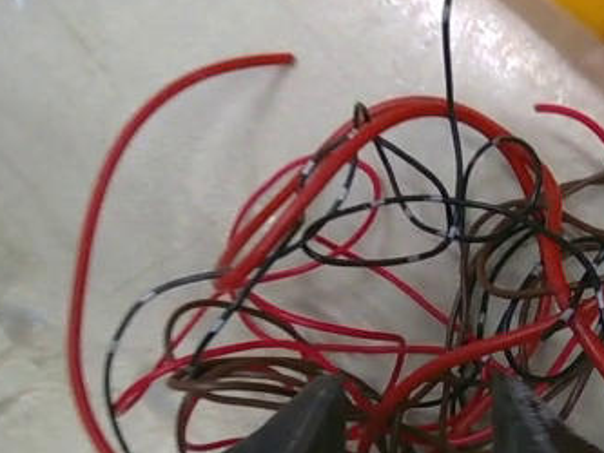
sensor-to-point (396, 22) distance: 7.7 inches
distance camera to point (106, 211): 9.2 inches
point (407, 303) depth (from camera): 7.5 inches
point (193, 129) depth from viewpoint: 8.7 inches
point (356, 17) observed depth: 7.9 inches
